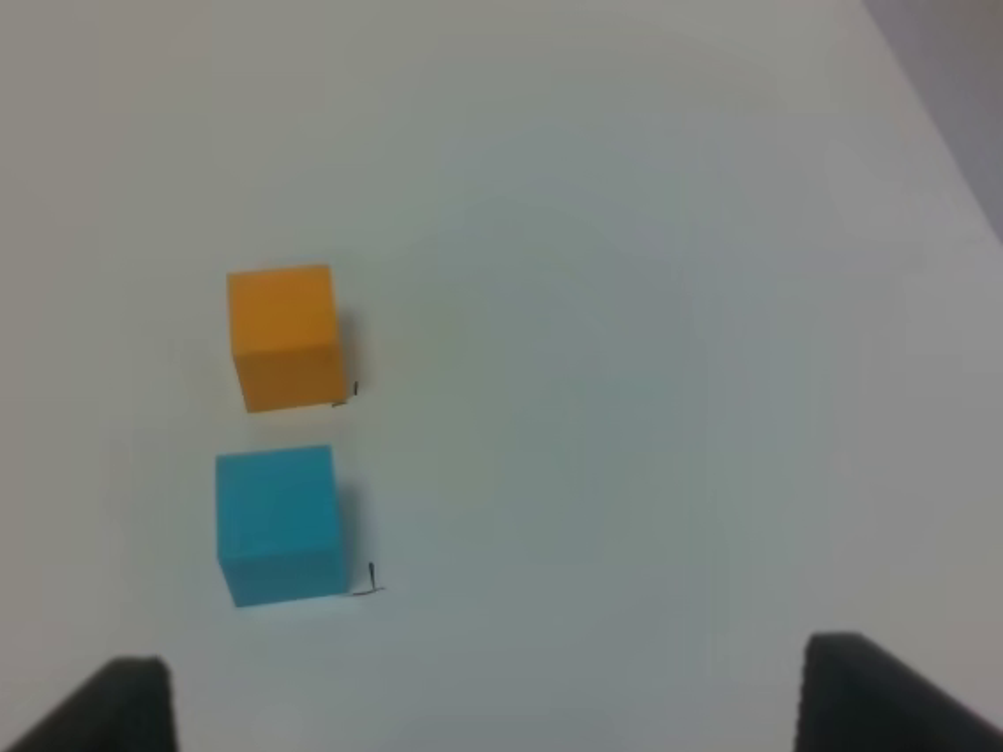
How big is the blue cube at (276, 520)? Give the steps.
Actual size ≈ 5.2 cm
Opposite edges: (268, 453), (287, 598)
Apparent size = √((287 - 268)² + (598 - 453)²) = 146 px
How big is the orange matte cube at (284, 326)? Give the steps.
Actual size ≈ 5.3 cm
Opposite edges: (277, 271), (294, 406)
Apparent size = √((294 - 277)² + (406 - 271)²) = 136 px
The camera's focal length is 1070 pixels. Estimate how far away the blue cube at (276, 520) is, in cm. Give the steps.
Depth = focal length × actual size / apparent size = 1070 × 5.2 / 146 = 38.1 cm
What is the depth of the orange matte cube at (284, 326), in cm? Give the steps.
Depth = focal length × actual size / apparent size = 1070 × 5.3 / 136 = 41.7 cm
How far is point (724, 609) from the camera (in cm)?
38.5
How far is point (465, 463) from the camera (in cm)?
42.0
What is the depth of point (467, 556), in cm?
39.7
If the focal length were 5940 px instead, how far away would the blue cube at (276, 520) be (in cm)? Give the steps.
Depth = focal length × actual size / apparent size = 5940 × 5.2 / 146 = 211.6 cm
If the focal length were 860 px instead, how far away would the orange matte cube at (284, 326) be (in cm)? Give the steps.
Depth = focal length × actual size / apparent size = 860 × 5.3 / 136 = 33.5 cm
